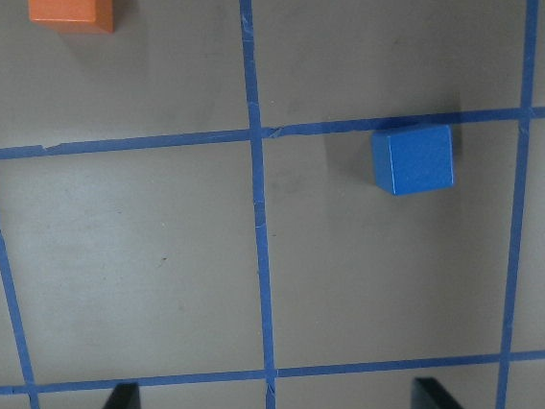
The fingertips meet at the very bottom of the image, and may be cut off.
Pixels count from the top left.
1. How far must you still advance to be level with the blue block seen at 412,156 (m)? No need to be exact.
around 0.20 m
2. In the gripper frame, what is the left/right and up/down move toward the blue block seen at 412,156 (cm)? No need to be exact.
12 cm right; 9 cm up
